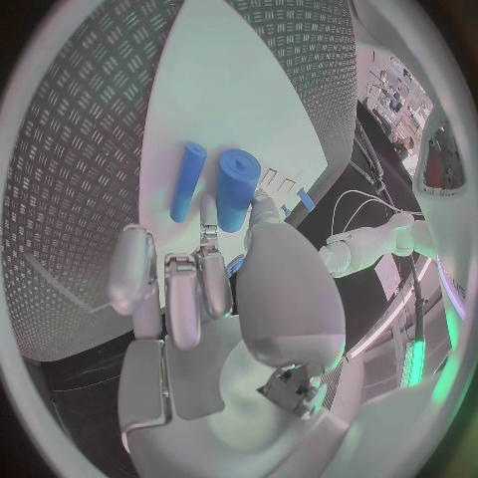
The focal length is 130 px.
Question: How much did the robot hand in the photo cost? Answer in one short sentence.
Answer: The photo doesn't show what it cost, so I can't tell.

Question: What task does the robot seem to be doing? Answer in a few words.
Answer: Handling objects on a table

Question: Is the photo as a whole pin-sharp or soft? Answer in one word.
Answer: Soft

